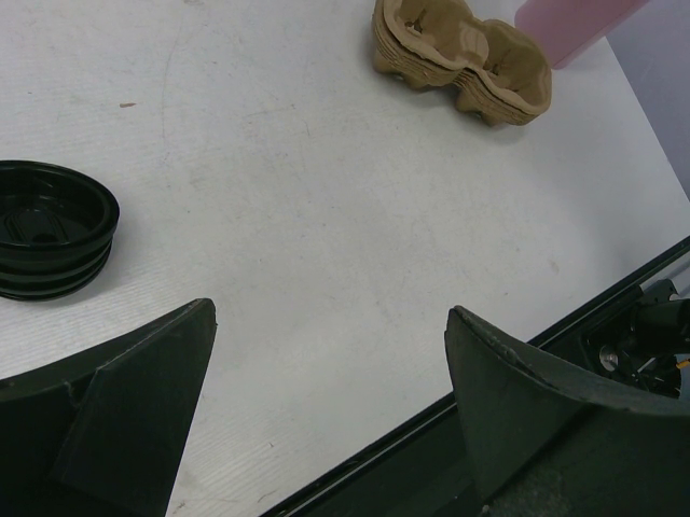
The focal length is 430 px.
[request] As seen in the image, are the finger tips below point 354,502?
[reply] no
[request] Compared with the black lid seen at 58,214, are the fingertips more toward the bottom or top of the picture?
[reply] bottom
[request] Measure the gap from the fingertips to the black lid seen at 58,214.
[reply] 23.8 cm
